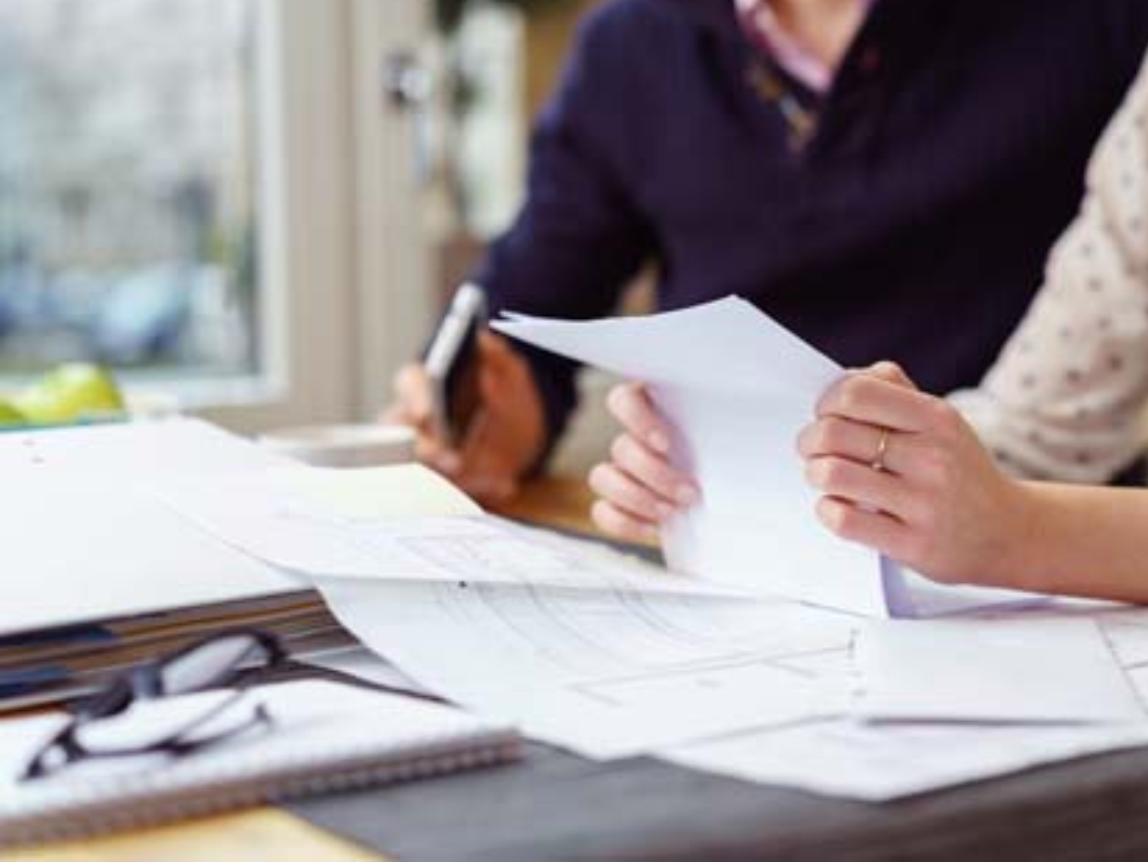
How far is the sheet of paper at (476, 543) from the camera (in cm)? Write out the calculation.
Opposite edges: (166, 492), (728, 594)
Physical size ≈ 26.1 cm
Size in the image = √((728 − 166)² + (594 − 492)²) = 571 px
Focal length ≈ 3550 px
Depth = focal length × physical size / size in the image = 3550 × 26.1 / 571 = 162.3 cm
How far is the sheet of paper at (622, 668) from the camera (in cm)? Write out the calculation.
Opposite edges: (319, 591), (859, 622)
Physical size ≈ 23.1 cm
Size in the image = √((859 − 319)² + (622 − 591)²) = 541 px
Depth = focal length × physical size / size in the image = 3550 × 23.1 / 541 = 151.6 cm
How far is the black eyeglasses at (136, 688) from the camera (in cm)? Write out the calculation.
Opposite edges: (21, 768), (288, 656)
Physical size ≈ 11.4 cm
Size in the image = √((288 − 21)² + (768 − 656)²) = 290 px
Depth = focal length × physical size / size in the image = 3550 × 11.4 / 290 = 139.6 cm
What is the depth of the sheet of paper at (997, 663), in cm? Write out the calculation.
Opposite edges: (854, 668), (1124, 670)
Physical size ≈ 11.2 cm
Size in the image = √((1124 − 854)² + (670 − 668)²) = 270 px
Depth = focal length × physical size / size in the image = 3550 × 11.2 / 270 = 147.3 cm
